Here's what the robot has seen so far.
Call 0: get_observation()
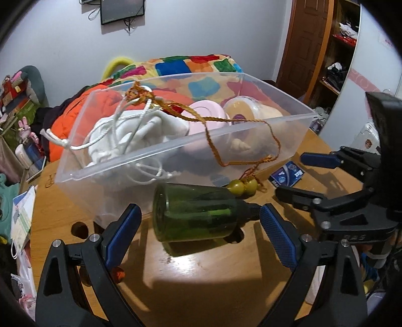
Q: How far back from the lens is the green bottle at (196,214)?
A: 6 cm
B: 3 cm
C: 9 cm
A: C
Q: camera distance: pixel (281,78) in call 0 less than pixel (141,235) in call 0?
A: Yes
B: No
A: B
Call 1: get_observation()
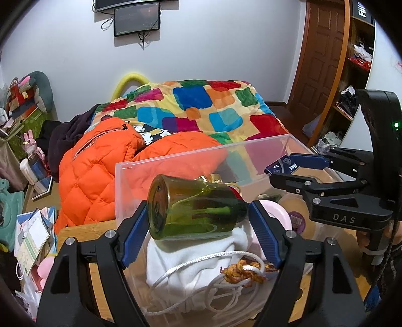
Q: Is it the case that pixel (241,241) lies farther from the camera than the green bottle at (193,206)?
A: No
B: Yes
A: B
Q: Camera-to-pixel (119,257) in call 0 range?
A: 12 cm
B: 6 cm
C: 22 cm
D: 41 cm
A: B
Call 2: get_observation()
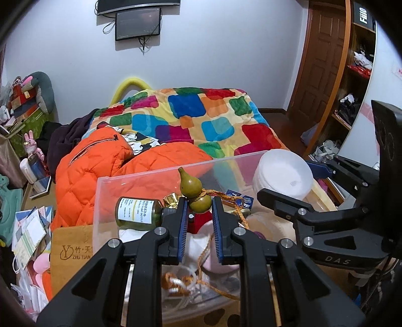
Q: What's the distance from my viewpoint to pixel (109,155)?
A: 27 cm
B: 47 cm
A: A
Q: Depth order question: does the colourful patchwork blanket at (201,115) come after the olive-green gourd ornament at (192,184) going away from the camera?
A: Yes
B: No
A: A
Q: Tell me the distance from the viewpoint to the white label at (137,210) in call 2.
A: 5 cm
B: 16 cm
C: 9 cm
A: B
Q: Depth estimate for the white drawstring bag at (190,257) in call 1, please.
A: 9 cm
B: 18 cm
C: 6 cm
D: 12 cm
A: A
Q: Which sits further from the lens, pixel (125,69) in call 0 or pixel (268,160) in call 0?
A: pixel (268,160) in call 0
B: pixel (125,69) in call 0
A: B
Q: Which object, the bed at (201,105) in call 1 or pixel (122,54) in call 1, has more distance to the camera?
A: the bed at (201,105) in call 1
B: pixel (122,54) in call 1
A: B
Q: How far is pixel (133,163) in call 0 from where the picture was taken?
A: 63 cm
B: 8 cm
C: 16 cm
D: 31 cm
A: B
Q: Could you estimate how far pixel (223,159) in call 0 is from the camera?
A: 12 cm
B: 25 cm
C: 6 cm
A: A
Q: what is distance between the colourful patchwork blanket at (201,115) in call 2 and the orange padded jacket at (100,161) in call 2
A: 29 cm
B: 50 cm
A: B
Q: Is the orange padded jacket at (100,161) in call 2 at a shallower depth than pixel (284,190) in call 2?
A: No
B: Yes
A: A
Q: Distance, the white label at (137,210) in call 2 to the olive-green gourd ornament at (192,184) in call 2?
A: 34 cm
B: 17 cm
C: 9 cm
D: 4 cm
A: C
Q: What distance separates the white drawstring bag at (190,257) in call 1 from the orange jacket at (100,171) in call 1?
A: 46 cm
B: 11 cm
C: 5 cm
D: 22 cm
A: D
